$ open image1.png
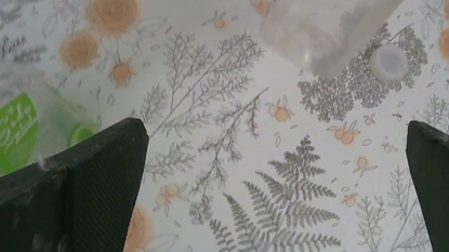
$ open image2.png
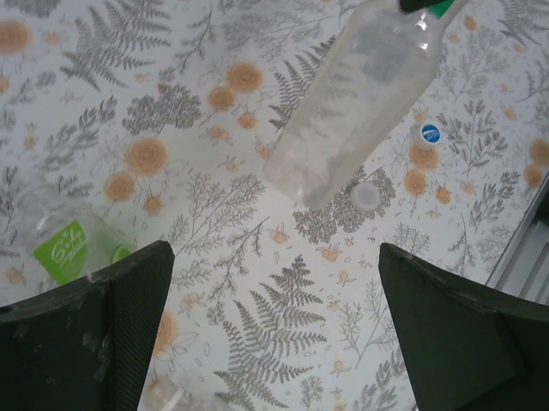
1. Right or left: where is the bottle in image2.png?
left
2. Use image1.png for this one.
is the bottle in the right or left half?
left
